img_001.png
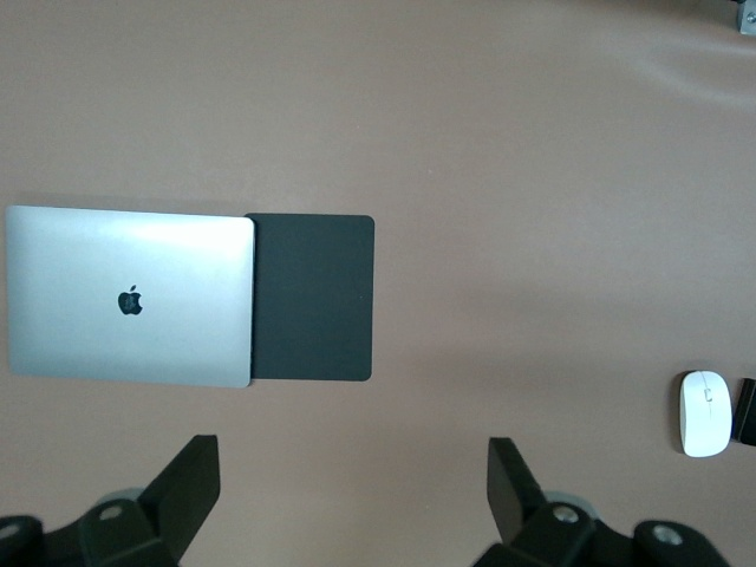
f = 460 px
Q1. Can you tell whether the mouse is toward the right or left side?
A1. right

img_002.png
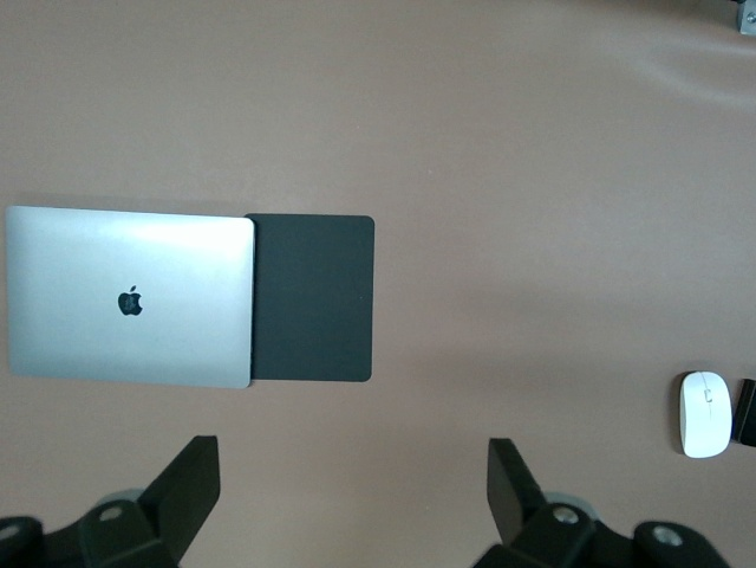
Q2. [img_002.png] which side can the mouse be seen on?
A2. right

